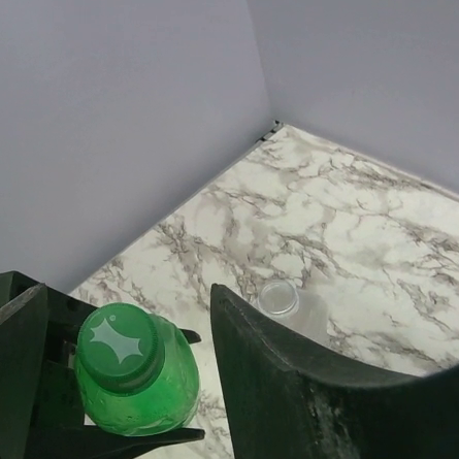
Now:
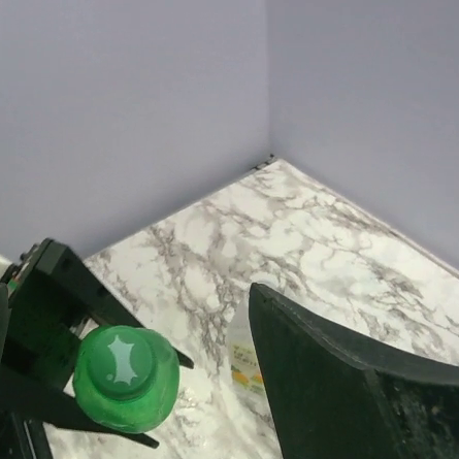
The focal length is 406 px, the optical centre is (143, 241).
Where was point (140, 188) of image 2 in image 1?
[141, 186]
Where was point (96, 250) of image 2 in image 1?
[107, 259]
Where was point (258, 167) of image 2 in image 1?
[264, 138]
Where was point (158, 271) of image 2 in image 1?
[173, 272]
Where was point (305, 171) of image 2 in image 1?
[316, 133]
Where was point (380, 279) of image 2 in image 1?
[417, 241]
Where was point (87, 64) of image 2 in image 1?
[53, 70]
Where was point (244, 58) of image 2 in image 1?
[225, 24]
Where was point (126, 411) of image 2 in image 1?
moved
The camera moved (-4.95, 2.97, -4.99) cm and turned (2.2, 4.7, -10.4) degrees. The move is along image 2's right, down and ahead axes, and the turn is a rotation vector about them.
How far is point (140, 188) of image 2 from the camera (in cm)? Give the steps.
Same point in image 1: (141, 186)
Lens distortion: small
With the camera's turn undone = (141, 186) rotated by (-2.2, -4.7, 10.4) degrees = (116, 199)
Parallax in x = 116 - 140 = -24 px
Pixels from centre = 116 - 143 = -27 px
Depth = (focal length · move right - pixels from centre · move ahead) / parallax = (406 · (-4.95) - (-27) · (-4.99)) / (-24) = (-2009.7 - 134.73) / (-24) = -2144.43 / (-24) = 89.4 cm
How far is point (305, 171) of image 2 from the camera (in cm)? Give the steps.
Same point in image 1: (316, 133)
Lens distortion: small
With the camera's turn undone = (316, 133) rotated by (-2.2, -4.7, 10.4) degrees = (291, 181)
Parallax in x = 291 - 305 = -14 px
Pixels from centre = 291 - 143 = 148 px
Depth = (focal length · move right - pixels from centre · move ahead) / parallax = (406 · (-4.95) - 148 · (-4.99)) / (-14) = (-2009.7 - (-738.52)) / (-14) = -1271.18 / (-14) = 90.8 cm
